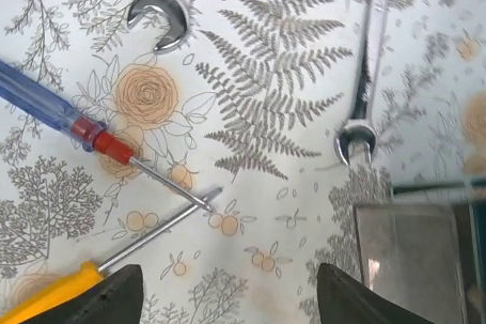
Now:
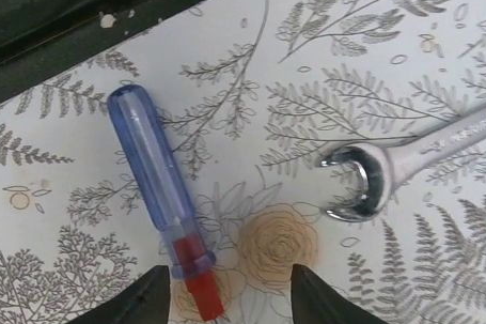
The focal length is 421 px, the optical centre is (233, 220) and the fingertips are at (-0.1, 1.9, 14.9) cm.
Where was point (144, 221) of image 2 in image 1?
[52, 135]
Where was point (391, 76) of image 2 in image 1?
out of view
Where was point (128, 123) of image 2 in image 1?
out of view
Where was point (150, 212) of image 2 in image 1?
[48, 125]
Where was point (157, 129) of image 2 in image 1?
[17, 74]
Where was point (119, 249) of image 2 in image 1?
[50, 163]
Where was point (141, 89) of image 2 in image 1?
out of view
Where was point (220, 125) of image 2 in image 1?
[53, 47]
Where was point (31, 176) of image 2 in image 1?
out of view
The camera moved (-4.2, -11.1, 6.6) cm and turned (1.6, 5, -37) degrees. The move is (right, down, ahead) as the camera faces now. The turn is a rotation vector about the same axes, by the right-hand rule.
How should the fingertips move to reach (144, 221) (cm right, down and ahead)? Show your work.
Same point in image 1: (52, 135)
Lens distortion: small
Without the rotation = (52, 135) rotated by (-1.6, -5, 37) degrees = (99, 38)
Parallax in y = 38 − 221 = -183 px
Pixels from centre = 38 − 220 = -182 px
Depth = (focal length × move down − pixels from centre × move ahead) / parallax = (421 × (-11.1) − (-182) × 6.6) / (-183) = (-4673.1 − (-1201.2)) / (-183) = -3471.9 / (-183) = 19.0 cm
Right of the camera = (x − centre x) × depth / focal length = (144 − 233) × 19.0 / 421 = -4.0 cm
Down from the camera = (y − centre y) × depth / focal length = (221 − 220) × 19.0 / 421 = 0.0 cm
Offset = (right, down, depth) − fingertips = (-4.0, 0.0, 19.0) − (-0.1, 1.9, 14.9) = (-3.9, -1.9, 4.1) cm
Between the fingers? no
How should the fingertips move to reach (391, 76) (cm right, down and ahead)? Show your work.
Same point in image 1: out of view, so can't triangulate
Depth by eye ≈ 19.8 cm
Right of the camera = (x − centre x) × depth / focal length = (391 − 233) × 19.8 / 421 = 7.4 cm
Down from the camera = (y − centre y) × depth / focal length = (76 − 220) × 19.8 / 421 = -6.8 cm
Offset = (right, down, depth) − fingertips = (7.4, -6.8, 19.8) − (-0.1, 1.9, 14.9) = (7.5, -8.7, 4.9) cm
Between the fingers? no
